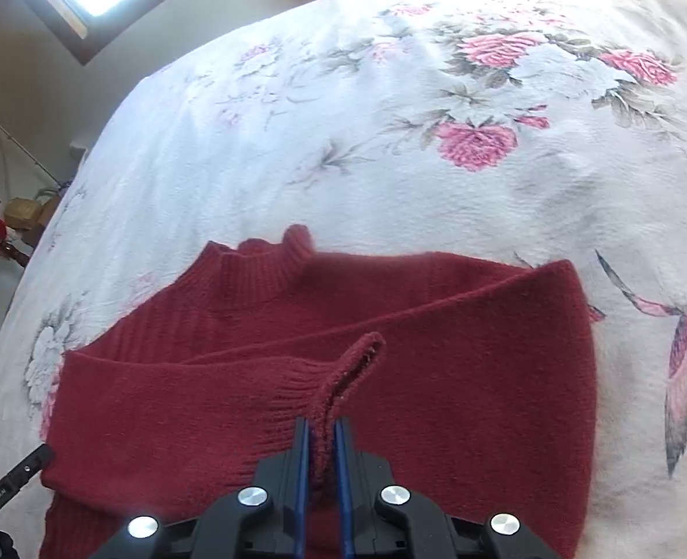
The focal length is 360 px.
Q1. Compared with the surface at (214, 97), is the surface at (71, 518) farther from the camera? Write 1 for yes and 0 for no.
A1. 0

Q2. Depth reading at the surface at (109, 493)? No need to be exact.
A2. about 20 cm

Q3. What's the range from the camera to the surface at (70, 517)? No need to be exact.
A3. about 21 cm

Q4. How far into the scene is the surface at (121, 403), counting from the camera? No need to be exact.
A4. about 25 cm

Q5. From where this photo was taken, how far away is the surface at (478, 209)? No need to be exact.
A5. about 27 cm

